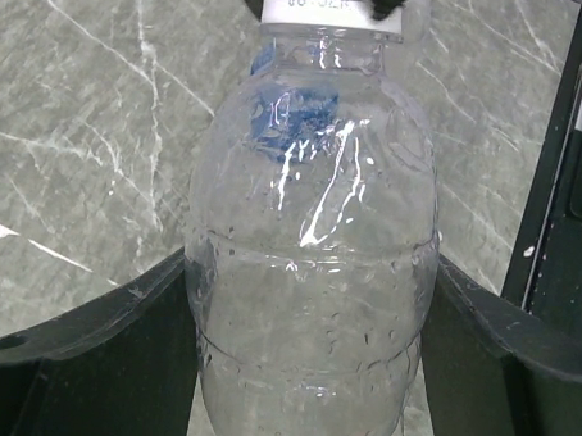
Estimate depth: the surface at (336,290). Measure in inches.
Approx. 4.1 in
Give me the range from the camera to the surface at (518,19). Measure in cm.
Approx. 61.2 cm
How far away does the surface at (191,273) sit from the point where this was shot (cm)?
Approx. 12.3 cm
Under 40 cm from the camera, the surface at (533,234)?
No
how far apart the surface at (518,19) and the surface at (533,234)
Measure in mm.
Approx. 306 mm
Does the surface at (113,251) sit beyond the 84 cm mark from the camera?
No
